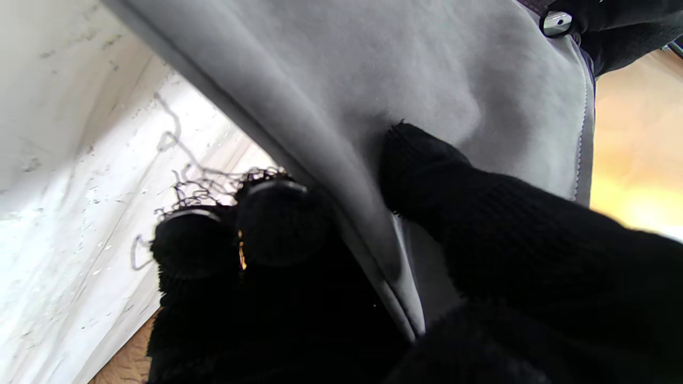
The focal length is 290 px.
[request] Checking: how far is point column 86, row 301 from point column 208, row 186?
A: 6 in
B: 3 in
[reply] A: 6 in
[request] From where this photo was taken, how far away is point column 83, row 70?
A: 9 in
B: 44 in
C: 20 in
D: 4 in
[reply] D: 4 in
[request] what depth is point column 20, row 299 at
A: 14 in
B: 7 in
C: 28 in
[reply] B: 7 in
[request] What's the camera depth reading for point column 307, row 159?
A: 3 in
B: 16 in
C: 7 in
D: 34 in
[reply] A: 3 in
